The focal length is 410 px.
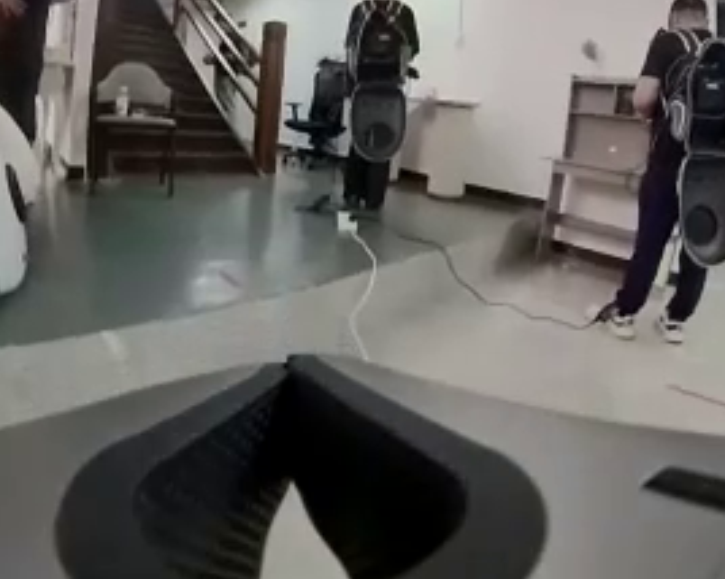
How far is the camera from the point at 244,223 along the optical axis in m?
1.726

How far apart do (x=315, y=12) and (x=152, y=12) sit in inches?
71.43

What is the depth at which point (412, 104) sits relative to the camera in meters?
3.045

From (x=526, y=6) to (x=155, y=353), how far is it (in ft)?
10.186

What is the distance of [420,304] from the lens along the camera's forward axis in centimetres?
178.7

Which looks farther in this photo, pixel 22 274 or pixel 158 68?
pixel 158 68

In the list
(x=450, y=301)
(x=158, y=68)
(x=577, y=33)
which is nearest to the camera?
(x=450, y=301)

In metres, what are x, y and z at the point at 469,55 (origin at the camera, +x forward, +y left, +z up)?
(2.808, -0.893, 1.727)

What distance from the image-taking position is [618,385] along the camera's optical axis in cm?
149.5

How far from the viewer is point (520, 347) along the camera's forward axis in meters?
1.690

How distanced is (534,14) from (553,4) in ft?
0.507

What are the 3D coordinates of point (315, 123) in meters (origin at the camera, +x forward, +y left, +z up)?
(3.451, 0.395, 1.484)

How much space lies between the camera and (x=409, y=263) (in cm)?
163.0

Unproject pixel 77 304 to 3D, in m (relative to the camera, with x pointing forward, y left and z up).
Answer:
(0.871, 0.686, -0.075)

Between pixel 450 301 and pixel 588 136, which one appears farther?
pixel 588 136

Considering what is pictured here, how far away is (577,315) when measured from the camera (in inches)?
79.75

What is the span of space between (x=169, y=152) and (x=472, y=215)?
1868mm

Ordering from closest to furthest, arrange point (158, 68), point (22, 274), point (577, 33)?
point (22, 274)
point (577, 33)
point (158, 68)

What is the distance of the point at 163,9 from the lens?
3.450 m

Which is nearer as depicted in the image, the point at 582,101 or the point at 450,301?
the point at 450,301

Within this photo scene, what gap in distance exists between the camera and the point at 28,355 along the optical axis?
704 mm

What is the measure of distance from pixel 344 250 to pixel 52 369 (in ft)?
3.646

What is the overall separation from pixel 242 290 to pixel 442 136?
2198mm
